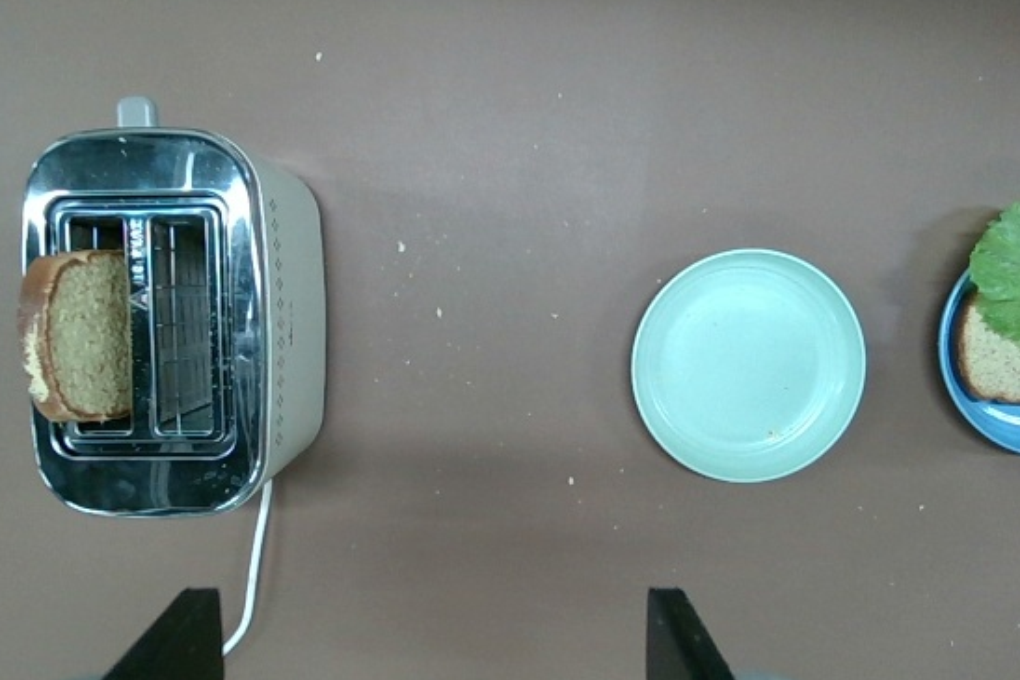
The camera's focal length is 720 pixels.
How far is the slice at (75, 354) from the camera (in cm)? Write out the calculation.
True span ≈ 10.1 cm
Edges: (70, 253), (79, 420)
Span in the image = √((79 - 70)² + (420 - 253)²) = 167 px
Distance from the camera = focal length × true span / span in the image = 720 × 10.1 / 167 = 43.5 cm
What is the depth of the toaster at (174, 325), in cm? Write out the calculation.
True span ≈ 24.3 cm
Edges: (174, 129), (174, 515)
Span in the image = 515 - 129 = 386 px
Distance from the camera = focal length × true span / span in the image = 720 × 24.3 / 386 = 45.3 cm
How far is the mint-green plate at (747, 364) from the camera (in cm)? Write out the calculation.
True span ≈ 19.9 cm
Edges: (631, 366), (864, 366)
Span in the image = 864 - 631 = 233 px
Distance from the camera = focal length × true span / span in the image = 720 × 19.9 / 233 = 61.5 cm
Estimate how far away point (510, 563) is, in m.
0.65
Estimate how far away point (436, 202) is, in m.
0.63
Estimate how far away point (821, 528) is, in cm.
64.0
